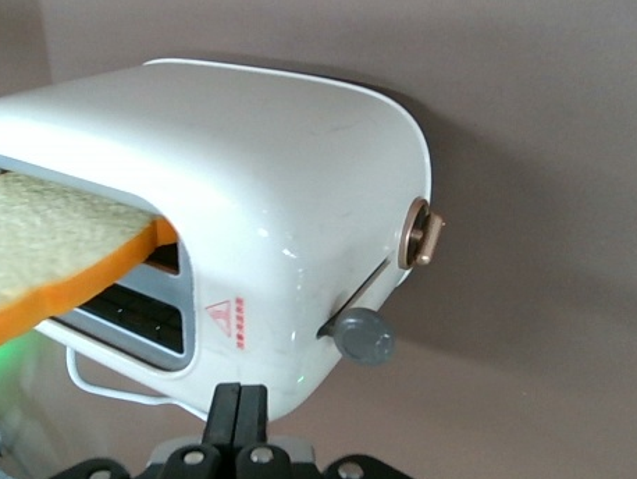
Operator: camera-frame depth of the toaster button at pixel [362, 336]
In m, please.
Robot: 0.204 m
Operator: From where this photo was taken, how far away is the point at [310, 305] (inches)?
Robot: 8.0 in
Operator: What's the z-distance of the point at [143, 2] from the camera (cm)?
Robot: 36.4 cm
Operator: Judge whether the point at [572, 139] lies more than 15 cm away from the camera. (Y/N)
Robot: Y
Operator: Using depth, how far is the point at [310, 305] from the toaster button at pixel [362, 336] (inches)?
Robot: 0.9 in
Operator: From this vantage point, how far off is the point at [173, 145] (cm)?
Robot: 20.7 cm
